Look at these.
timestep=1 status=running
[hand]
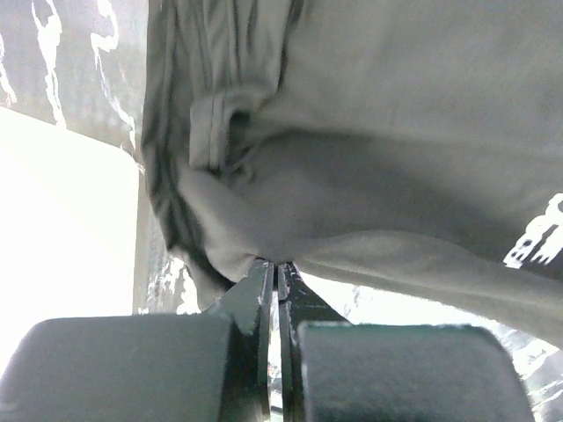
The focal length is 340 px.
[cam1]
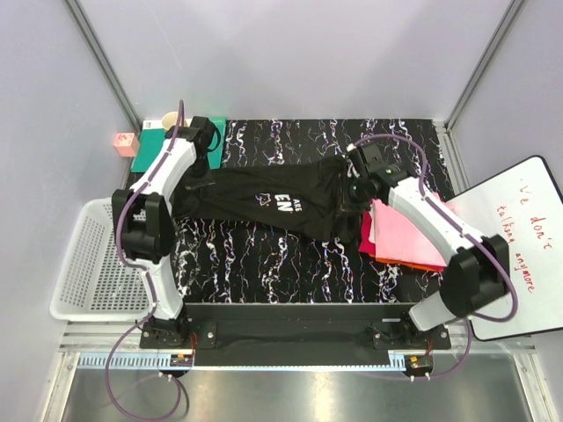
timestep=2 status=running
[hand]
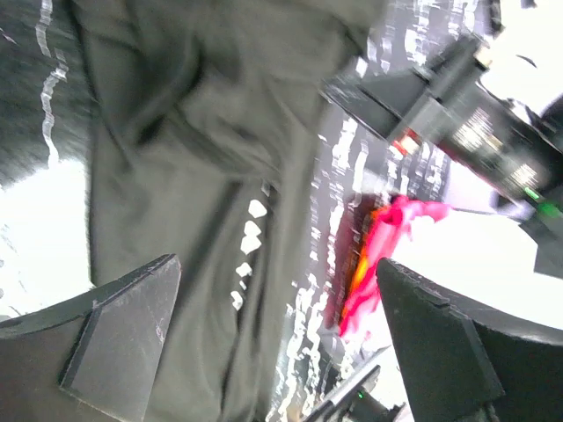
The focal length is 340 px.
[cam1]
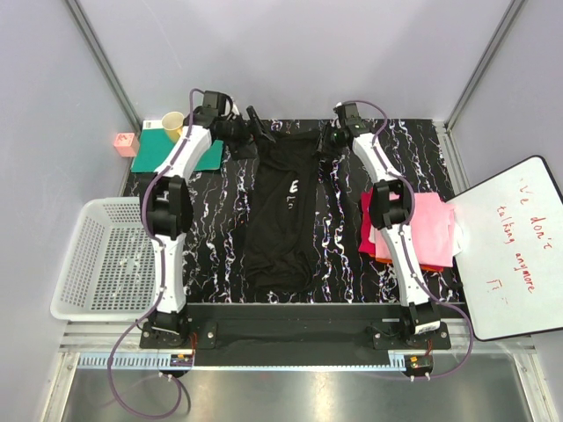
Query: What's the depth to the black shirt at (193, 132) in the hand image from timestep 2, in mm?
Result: 229 millimeters
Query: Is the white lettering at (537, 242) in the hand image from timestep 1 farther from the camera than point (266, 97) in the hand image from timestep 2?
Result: no
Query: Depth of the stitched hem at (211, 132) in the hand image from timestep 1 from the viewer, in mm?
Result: 204 millimeters
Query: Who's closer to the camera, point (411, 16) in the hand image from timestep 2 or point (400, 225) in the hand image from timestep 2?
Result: point (411, 16) in the hand image from timestep 2
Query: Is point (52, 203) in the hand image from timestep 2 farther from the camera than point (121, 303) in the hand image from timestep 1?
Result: no
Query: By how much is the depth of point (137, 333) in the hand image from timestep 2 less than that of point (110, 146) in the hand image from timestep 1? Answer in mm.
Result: 149 millimeters
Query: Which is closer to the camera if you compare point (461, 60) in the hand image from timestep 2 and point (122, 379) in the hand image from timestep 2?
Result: point (122, 379) in the hand image from timestep 2
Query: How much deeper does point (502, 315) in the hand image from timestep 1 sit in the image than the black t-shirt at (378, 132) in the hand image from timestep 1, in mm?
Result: 42 millimeters
